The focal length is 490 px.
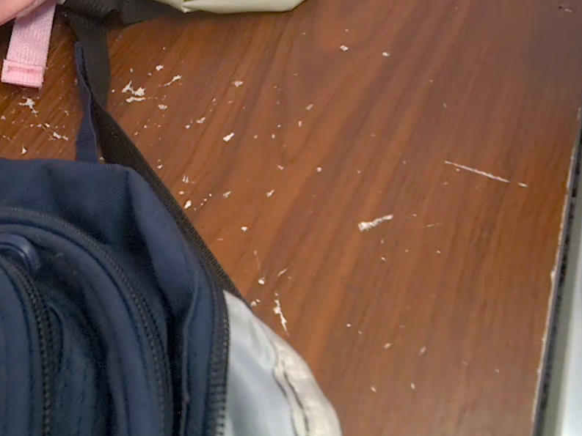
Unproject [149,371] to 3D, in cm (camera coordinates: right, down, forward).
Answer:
(-3.0, 3.1, 10.3)

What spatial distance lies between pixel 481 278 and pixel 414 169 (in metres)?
0.058

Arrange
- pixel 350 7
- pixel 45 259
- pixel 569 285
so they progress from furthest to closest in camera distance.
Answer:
pixel 350 7
pixel 569 285
pixel 45 259

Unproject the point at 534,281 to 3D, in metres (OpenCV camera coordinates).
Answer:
(0.100, 0.026, 0.261)

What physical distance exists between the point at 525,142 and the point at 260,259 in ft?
0.502

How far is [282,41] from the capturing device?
0.317 metres

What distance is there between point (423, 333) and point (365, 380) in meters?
0.033

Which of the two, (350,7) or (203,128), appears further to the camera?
(350,7)

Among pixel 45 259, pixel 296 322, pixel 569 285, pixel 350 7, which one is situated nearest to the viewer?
pixel 45 259

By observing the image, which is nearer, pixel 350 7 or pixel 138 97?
pixel 138 97

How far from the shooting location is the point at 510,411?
229 millimetres

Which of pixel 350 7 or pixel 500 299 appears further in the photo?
pixel 350 7

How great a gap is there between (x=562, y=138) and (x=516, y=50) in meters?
0.061

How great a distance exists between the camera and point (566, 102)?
32.0cm

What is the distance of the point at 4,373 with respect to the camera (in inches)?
3.68

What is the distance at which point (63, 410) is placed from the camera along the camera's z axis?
0.332 feet

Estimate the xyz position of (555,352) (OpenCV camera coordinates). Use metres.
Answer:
(0.103, 0.052, 0.251)

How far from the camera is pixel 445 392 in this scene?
227 mm

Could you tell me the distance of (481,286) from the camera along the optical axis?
254 millimetres

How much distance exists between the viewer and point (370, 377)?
22.2 centimetres

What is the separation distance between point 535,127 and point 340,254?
0.433 ft

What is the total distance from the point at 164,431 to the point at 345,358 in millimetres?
135

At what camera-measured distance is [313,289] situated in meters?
0.237
